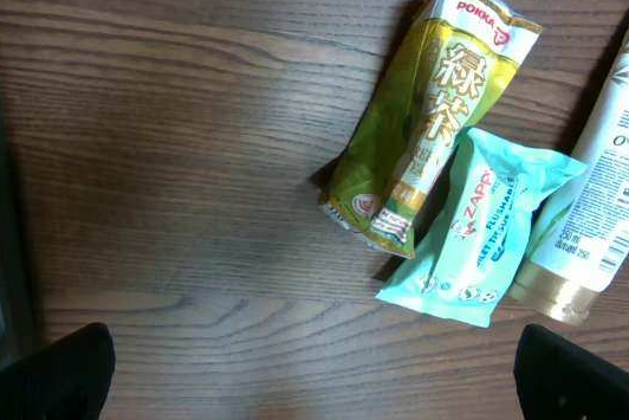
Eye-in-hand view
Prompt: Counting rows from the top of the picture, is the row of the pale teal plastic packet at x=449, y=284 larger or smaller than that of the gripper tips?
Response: smaller

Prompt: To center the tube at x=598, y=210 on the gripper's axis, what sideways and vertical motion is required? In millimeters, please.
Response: right: 166 millimeters, down: 23 millimeters

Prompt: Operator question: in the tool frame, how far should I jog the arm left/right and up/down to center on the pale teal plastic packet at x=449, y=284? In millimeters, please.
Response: right: 87 millimeters, down: 71 millimeters

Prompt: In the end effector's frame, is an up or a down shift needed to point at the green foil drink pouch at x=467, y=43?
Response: up

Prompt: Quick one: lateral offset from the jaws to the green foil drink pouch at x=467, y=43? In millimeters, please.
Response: right: 73 millimeters

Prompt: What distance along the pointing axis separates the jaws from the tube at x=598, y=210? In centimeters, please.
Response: approx. 12.4 centimeters

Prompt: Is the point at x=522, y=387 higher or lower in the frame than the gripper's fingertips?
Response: lower

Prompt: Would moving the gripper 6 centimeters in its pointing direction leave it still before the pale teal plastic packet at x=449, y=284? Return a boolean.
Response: true

